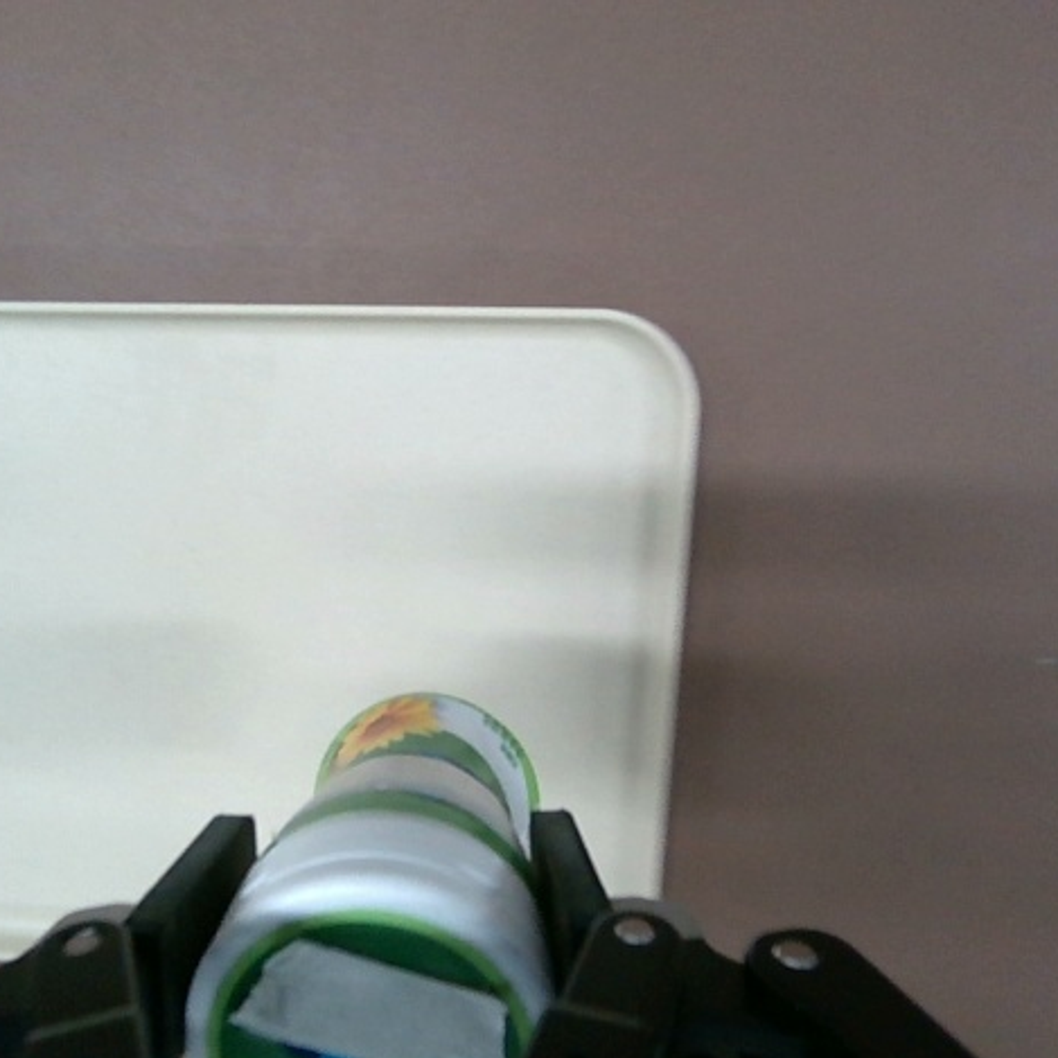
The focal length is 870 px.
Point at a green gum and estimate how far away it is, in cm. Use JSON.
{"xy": [393, 858], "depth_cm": 12.3}
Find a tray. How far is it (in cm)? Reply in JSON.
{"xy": [168, 567], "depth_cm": 33.3}
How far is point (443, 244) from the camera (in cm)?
30.0
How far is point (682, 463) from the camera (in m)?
0.306
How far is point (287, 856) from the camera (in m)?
0.126
